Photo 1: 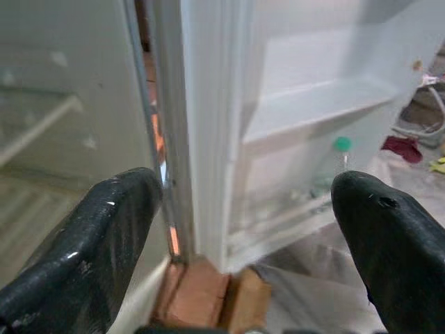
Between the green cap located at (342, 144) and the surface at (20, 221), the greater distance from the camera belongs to the green cap located at (342, 144).
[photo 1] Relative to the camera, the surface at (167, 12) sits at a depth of 31.6 cm.
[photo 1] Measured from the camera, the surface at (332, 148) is 61.2 cm away.
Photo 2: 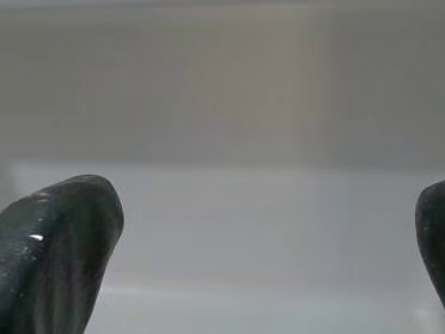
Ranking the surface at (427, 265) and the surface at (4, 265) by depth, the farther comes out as the surface at (427, 265).
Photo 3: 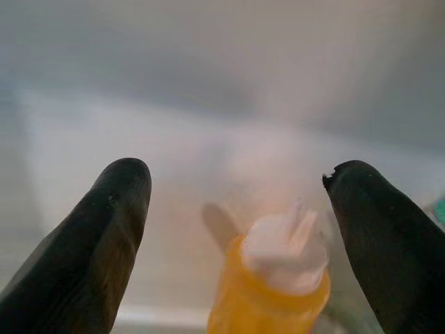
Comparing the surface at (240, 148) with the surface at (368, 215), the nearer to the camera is the surface at (368, 215).
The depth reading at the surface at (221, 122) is 13.1 cm.
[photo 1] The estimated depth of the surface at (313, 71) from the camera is 46.6 cm.
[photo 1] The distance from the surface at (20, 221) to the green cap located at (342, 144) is 60.8 cm.
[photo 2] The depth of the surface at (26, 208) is 7.4 cm.
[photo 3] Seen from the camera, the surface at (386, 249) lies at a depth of 6.8 cm.
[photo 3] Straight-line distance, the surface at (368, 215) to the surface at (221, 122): 7.6 cm.
